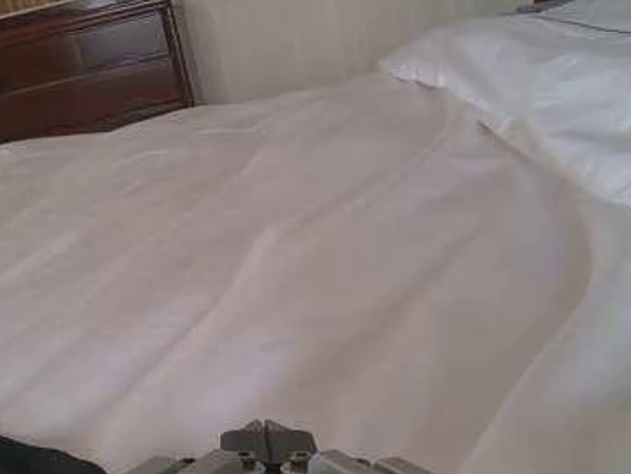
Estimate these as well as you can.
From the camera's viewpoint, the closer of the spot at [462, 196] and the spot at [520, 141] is the spot at [462, 196].
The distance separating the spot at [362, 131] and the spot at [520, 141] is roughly 17.6 cm.
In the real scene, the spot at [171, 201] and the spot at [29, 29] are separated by 234.1 cm, point to point.
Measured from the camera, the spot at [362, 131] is 78.5 cm away.
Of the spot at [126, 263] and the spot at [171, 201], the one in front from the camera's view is the spot at [126, 263].
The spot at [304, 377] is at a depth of 34.1 cm.
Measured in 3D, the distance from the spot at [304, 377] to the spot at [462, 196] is 25.4 cm.
